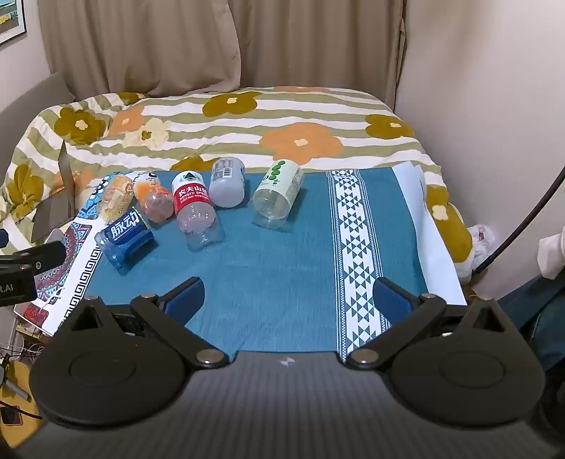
Prompt: Say which is nearer to the lens: pixel <324, 332> or pixel <233, 30>. Format: JSON
Response: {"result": "pixel <324, 332>"}

Prompt: Estimate the real-world distance between pixel <233, 30> and the blue tabletop at pixel <268, 282>. I need it in centimeters. No need to be exact. Format: JSON
Response: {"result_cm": 123}

Prompt: closer one? pixel <152, 37> / the blue tabletop at pixel <268, 282>
Format: JSON
Response: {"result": "blue tabletop at pixel <268, 282>"}

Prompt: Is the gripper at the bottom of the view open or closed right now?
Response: It's open.

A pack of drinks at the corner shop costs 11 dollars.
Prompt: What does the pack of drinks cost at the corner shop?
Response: The pack of drinks costs 11 dollars.

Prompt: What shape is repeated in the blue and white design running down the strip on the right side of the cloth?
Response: Triangles

Prompt: Please report the distance between the lens and pixel <279, 236>. I need it in centimeters. No need to be exact. Format: JSON
Response: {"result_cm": 41}

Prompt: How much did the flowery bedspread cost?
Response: Can't tell from the photo.

